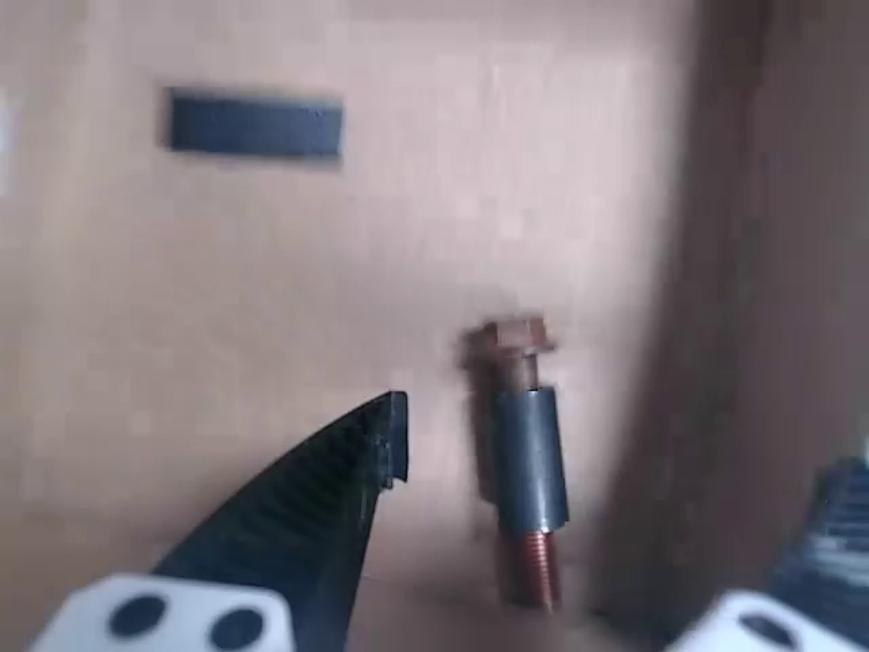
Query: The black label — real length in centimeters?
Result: Approx. 5.0 cm
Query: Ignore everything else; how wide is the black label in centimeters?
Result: Approx. 1.9 cm
